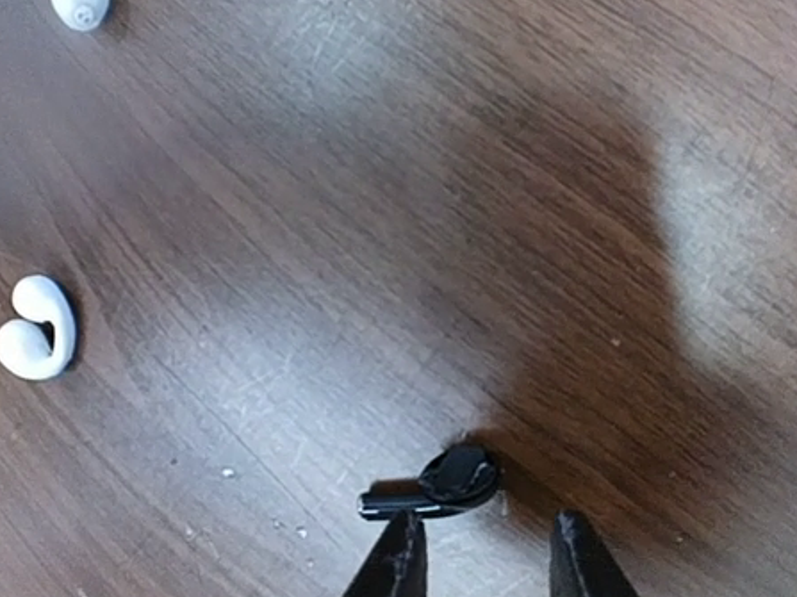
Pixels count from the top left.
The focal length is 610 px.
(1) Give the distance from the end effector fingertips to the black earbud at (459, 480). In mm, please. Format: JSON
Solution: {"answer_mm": 16}
